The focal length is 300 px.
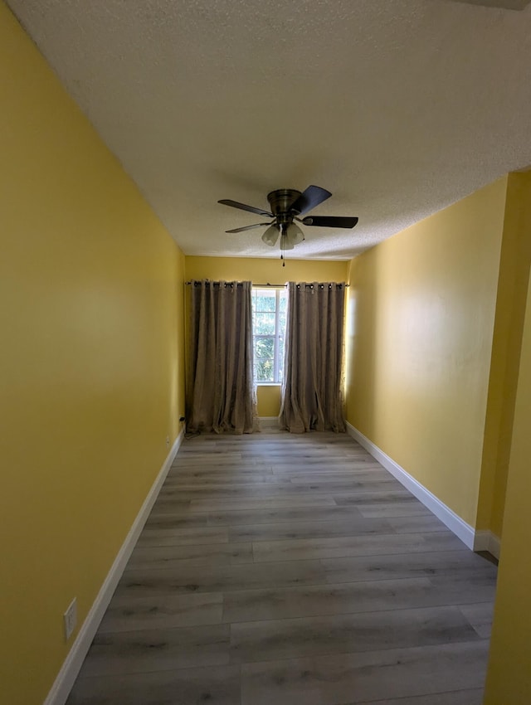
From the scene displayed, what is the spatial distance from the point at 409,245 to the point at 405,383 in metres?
1.31

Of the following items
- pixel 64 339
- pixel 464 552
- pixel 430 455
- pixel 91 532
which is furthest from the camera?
pixel 430 455

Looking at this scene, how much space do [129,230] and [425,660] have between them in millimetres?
2768

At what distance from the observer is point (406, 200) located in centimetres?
223

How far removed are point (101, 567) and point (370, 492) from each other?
2.16 m

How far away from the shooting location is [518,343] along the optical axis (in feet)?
6.05

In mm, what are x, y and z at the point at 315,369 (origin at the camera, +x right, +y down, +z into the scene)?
(710, 241, 4230)

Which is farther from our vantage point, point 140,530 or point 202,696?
point 140,530

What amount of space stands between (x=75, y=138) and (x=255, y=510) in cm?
258

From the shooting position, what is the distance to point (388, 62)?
106 cm

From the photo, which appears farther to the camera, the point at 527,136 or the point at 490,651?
the point at 527,136

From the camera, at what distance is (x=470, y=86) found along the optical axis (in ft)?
3.82

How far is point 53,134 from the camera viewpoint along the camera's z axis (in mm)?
1119

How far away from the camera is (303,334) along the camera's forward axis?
4.20 m

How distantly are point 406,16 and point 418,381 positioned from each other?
2.36 metres

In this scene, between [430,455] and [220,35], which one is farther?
[430,455]

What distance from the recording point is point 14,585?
94 centimetres

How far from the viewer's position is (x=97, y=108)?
1.30m

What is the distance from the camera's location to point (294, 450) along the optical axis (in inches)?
143

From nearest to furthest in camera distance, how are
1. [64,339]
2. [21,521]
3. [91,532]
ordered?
1. [21,521]
2. [64,339]
3. [91,532]

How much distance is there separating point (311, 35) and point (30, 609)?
2110 mm

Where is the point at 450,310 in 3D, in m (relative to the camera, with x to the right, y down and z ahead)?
(1.41, -0.32, 2.28)

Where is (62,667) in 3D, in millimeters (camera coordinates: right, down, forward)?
(-802, 1245, 1183)
